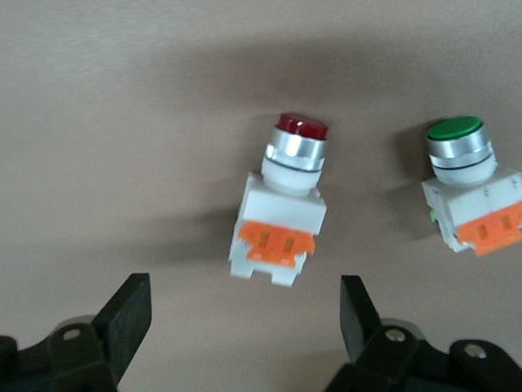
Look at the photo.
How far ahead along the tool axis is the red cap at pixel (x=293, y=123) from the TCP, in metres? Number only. 0.028
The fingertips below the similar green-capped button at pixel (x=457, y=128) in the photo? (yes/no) yes
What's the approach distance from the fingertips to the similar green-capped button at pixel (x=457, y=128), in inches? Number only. 1.2
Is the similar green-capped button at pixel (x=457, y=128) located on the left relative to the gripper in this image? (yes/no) no
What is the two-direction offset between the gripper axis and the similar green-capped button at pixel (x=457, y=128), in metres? right 0.101 / up 0.073
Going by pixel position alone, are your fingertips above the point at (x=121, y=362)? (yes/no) yes
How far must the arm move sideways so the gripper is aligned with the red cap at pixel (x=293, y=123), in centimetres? right 2.2
